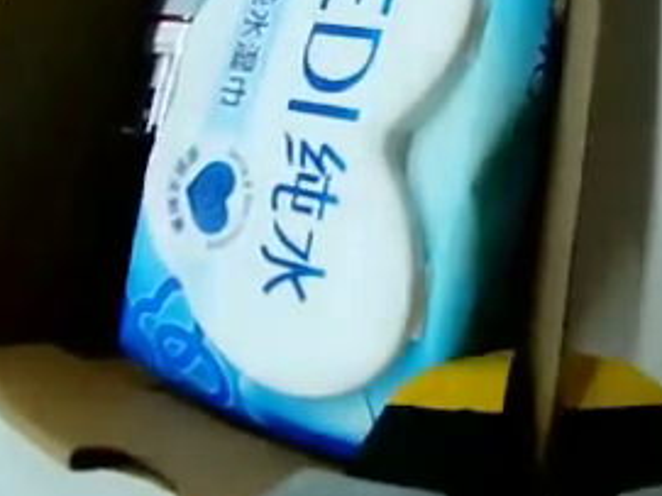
delta depth the surface at (614, 142) vs the surface at (333, 387) in millimeters? Reply in plain English. My estimate is 33 mm.
Ranking the surface at (128, 404) and the surface at (438, 106) by distance from the camera, which comes out farther? Reply in plain English. The surface at (128, 404) is deeper.
Depth of the surface at (323, 282) from the viewer in millimeters? Reply in plain English. Approximately 109 mm.
Guess how far the surface at (409, 35) is from the lens. Report lengths in millimeters. Reply in plain English. Roughly 104 mm from the viewpoint.
Checking: how far is the surface at (167, 423) from my camera right now in millimeters? Reply in plain English. Roughly 128 mm.
